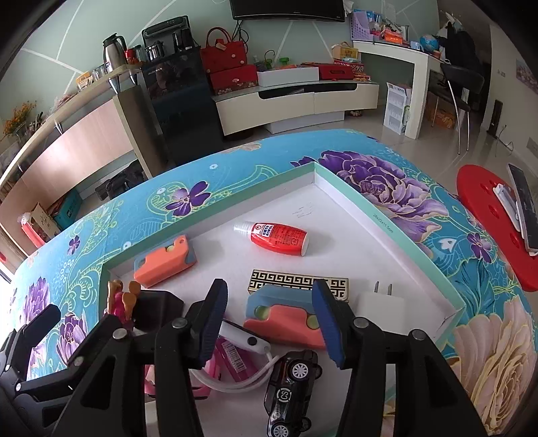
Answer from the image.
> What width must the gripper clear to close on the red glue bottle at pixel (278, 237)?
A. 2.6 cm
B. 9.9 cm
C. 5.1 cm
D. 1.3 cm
A
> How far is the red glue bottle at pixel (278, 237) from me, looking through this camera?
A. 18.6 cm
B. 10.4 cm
A
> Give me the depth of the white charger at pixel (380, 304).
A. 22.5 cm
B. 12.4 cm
B
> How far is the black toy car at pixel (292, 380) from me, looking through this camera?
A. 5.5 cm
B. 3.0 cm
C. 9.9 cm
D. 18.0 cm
C
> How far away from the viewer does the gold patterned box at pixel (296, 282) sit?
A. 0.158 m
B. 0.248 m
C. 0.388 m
A
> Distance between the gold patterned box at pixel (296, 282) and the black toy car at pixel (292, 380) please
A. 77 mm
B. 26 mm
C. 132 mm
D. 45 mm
A
